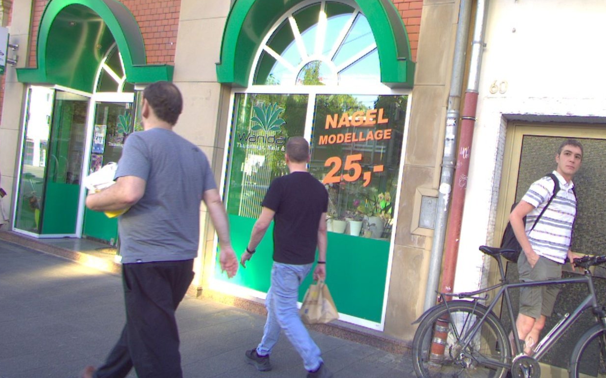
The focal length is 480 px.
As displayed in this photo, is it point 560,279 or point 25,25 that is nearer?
point 560,279

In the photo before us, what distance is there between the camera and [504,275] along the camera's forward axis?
3.53 metres

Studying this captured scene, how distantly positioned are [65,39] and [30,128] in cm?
160

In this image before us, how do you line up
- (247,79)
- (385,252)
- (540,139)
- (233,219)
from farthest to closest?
(247,79)
(385,252)
(540,139)
(233,219)

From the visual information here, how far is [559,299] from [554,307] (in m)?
0.12

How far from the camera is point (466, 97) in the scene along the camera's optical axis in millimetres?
4201

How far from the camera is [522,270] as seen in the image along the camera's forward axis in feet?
11.6

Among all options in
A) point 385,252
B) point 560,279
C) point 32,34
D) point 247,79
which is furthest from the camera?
point 32,34

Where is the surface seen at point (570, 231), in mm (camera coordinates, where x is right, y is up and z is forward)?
(2044, -308, 3452)

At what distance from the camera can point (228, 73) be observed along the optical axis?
556 centimetres

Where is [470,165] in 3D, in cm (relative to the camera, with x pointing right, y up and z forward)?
(146, 20, 405)

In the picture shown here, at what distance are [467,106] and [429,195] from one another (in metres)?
0.82

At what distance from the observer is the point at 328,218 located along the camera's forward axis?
144 inches

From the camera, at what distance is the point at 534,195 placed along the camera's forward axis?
347 centimetres

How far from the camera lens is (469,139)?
401 centimetres

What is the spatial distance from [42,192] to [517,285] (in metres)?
7.08

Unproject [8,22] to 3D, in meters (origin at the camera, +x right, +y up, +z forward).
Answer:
(-4.88, 2.69, 9.02)

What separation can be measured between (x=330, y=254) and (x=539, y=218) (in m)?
1.65

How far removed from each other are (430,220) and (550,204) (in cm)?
111

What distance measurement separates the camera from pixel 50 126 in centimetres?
788

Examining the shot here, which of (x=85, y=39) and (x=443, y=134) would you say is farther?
(x=85, y=39)

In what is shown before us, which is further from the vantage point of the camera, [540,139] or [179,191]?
[540,139]

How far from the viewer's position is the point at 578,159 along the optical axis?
3.39 metres
